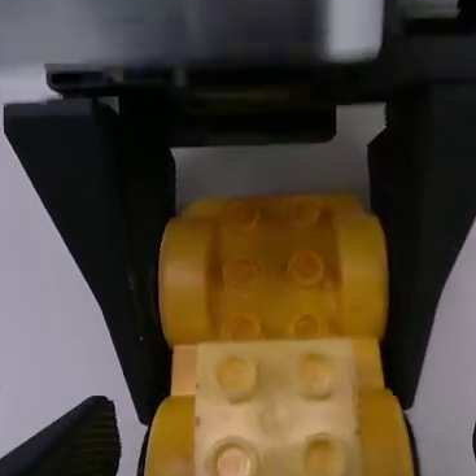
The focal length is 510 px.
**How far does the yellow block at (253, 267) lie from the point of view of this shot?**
The z-distance from the camera to the yellow block at (253, 267) is 119 millimetres.

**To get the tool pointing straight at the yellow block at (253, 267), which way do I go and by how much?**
Aiming the tool tip at the yellow block at (253, 267) without moving forward requires 10 millimetres left and 14 millimetres up.

